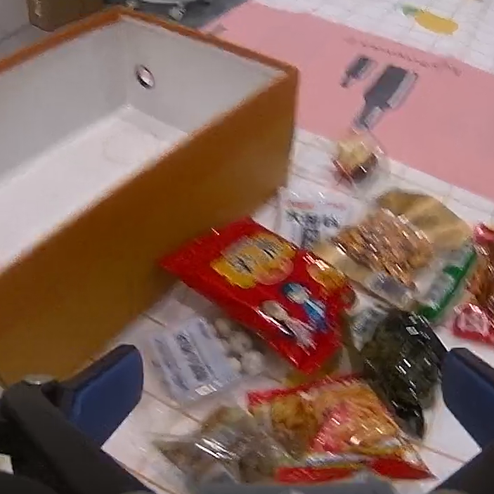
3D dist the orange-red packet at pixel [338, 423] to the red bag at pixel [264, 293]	4.0 inches
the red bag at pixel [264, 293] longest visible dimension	4.8 inches
